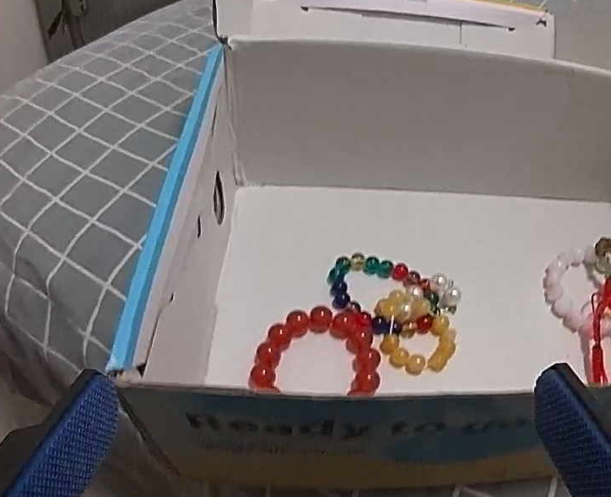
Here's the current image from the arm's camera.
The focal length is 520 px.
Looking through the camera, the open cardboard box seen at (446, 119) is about 0.346 metres away.
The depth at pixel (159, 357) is 0.197 metres.
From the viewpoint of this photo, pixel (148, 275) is 0.185 metres away.
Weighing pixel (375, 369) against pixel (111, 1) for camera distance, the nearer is pixel (375, 369).
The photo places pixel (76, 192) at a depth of 0.387 metres.
